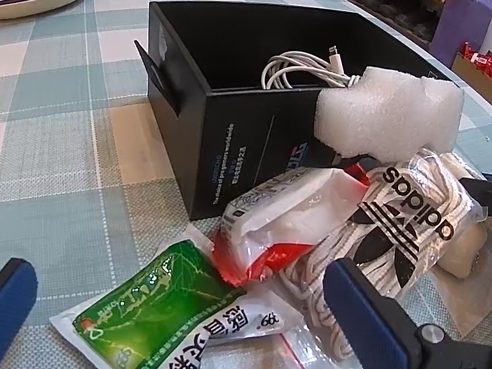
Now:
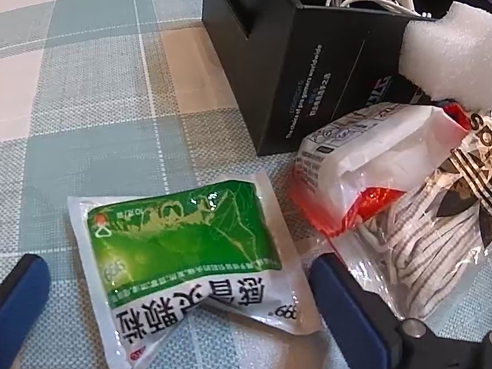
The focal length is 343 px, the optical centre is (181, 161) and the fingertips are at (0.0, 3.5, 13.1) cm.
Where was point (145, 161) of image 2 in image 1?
[91, 227]
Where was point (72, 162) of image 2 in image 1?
[29, 228]
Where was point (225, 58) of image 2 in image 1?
[164, 133]
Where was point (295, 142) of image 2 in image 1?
[221, 207]
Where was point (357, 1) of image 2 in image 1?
[290, 71]
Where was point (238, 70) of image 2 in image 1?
[172, 145]
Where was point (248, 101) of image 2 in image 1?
[181, 173]
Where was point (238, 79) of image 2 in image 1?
[173, 153]
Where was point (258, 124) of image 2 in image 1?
[188, 193]
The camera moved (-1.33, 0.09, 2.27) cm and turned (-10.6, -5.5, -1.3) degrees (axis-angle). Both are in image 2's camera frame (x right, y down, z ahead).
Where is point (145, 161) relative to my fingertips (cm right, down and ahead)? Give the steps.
Match in image 1: (91, 227)
Lens distortion: too large to triangulate
Depth by eye ≈ 14.8 cm
Right of the camera = (x - centre x) * depth / focal length = (145 - 181) * 14.8 / 343 = -1.6 cm
Down from the camera = (y - centre y) * depth / focal length = (161 - 161) * 14.8 / 343 = 0.0 cm
From the fingertips = (right, down, depth) - fingertips = (-1.6, 0.0, 14.8) - (0.0, 3.5, 13.1) = (-1.6, -3.5, 1.7) cm
Would the fingertips close on that exact spot? no
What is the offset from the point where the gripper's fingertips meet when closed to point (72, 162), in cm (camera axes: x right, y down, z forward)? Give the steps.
Match in image 1: (29, 228)
Lens distortion: too large to triangulate
Depth by eye ≈ 14.8 cm
Right of the camera ≈ -4.9 cm
Down from the camera ≈ 0.1 cm
From the fingertips = (right, down, depth) - fingertips = (-4.9, 0.1, 14.8) - (0.0, 3.5, 13.1) = (-4.9, -3.4, 1.7) cm
Would the fingertips close on that exact spot? no
